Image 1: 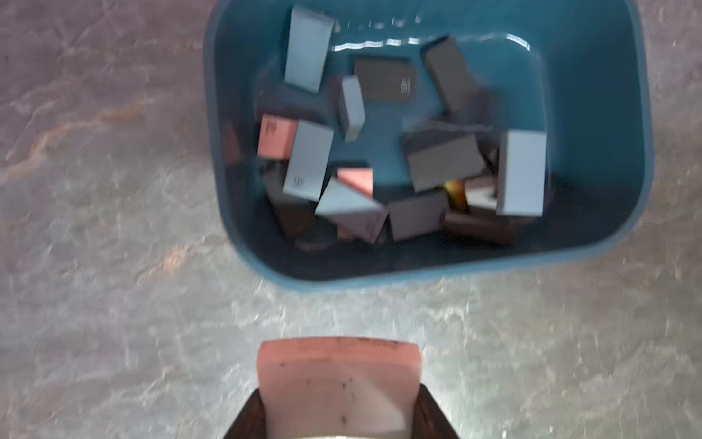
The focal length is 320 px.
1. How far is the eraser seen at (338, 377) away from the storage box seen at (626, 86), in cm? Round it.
23
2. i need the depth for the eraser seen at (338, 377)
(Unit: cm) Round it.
8
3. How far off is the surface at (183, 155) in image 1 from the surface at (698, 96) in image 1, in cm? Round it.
41
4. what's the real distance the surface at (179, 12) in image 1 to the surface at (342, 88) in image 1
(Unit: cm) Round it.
13
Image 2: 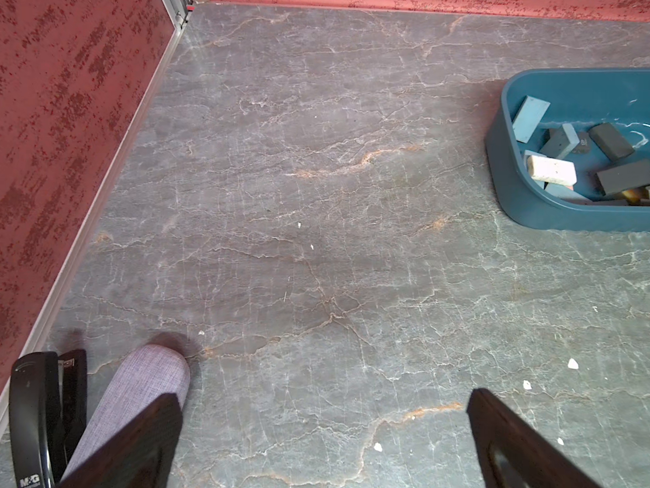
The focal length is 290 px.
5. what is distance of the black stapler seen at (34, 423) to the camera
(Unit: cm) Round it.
23
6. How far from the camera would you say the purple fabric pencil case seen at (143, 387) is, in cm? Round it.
24
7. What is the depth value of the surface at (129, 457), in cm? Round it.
7
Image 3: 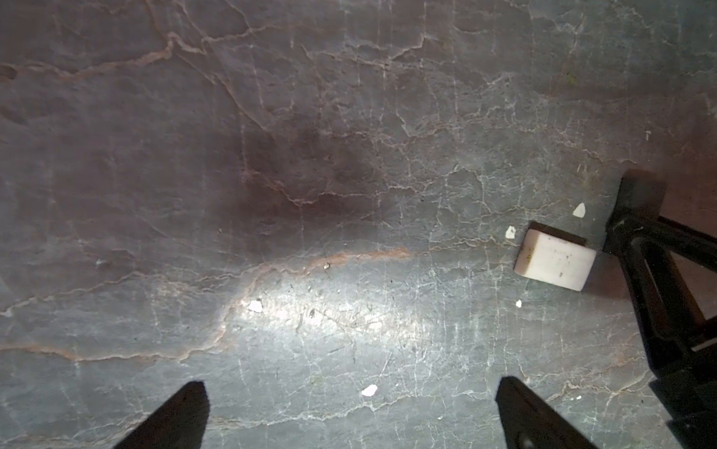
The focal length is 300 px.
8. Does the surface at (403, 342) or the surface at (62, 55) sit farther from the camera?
surface at (403, 342)
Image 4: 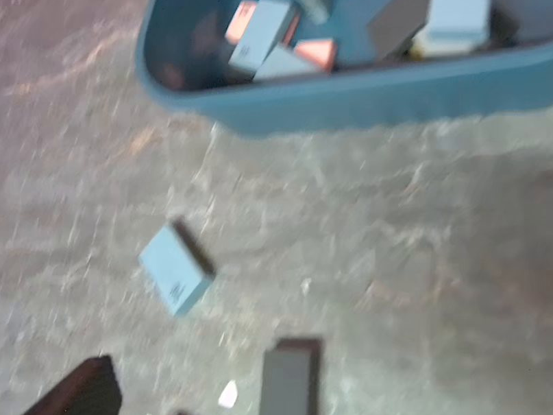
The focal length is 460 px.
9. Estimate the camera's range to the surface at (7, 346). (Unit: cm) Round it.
33
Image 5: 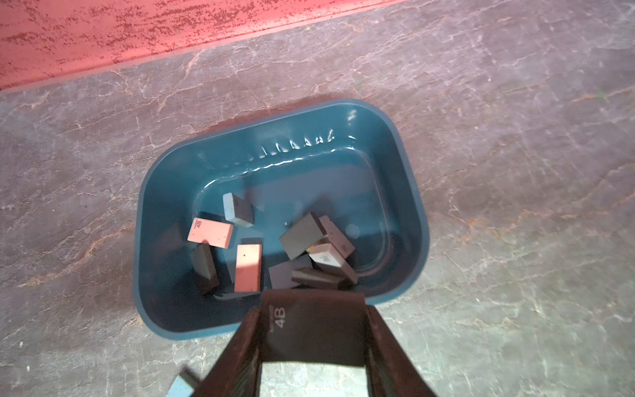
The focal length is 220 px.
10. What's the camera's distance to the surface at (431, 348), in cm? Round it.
20
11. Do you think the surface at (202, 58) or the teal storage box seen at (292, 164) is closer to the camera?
teal storage box seen at (292, 164)
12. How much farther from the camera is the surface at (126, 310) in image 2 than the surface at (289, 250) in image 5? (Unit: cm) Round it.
8
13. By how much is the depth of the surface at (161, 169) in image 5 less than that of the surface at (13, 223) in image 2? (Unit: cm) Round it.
9
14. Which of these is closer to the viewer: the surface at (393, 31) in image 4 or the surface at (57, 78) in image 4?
surface at (393, 31) in image 4
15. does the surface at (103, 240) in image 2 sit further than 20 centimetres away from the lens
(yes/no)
Yes.
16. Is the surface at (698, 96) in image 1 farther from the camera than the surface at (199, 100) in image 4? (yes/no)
Yes.
